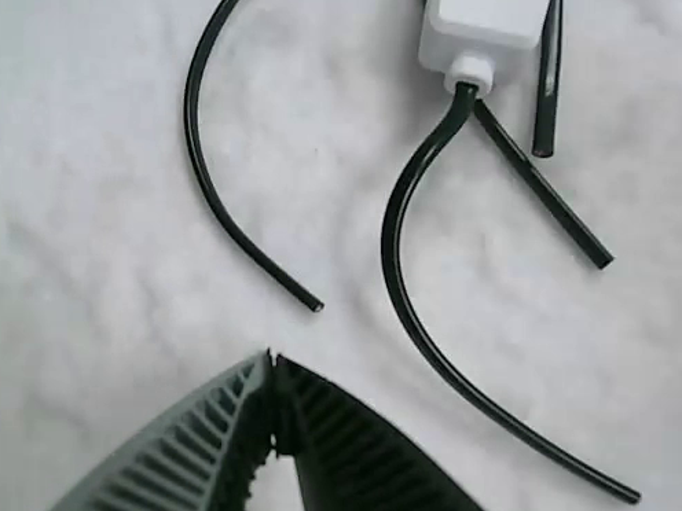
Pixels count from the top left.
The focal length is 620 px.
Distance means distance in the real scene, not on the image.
Measured point to point, point (172, 184) and point (638, 339) are 5.2 inches apart.
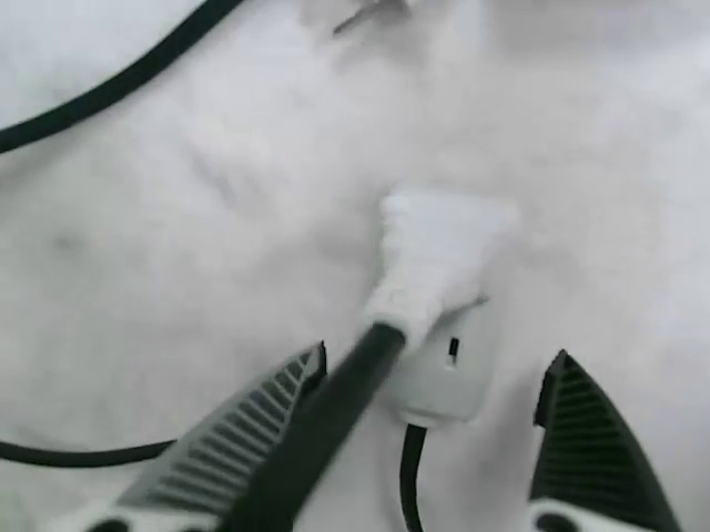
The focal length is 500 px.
Measured point to point, point (252, 237) and the blurred white plastic connector block located at (438, 267) are 2.0 inches apart.
